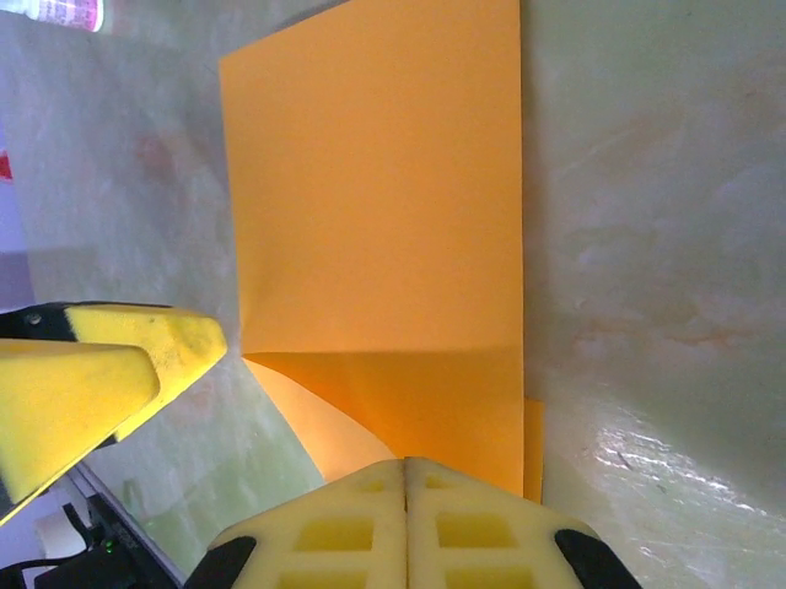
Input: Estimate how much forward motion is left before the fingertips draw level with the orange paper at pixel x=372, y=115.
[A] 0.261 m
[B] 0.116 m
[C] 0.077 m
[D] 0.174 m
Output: C
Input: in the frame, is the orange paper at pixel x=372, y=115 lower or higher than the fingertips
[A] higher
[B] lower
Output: A
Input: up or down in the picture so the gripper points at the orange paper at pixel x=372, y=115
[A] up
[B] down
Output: A
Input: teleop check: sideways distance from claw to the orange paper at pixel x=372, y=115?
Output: Left by 0.009 m.
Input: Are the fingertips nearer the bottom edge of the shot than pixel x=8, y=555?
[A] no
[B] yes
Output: A
